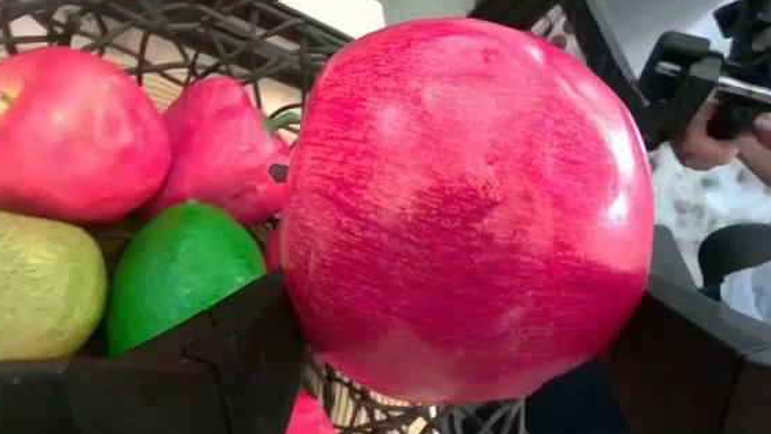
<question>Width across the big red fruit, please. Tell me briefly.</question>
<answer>67 millimeters</answer>
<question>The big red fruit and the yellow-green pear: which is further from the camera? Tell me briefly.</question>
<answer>The yellow-green pear sits farther back.</answer>
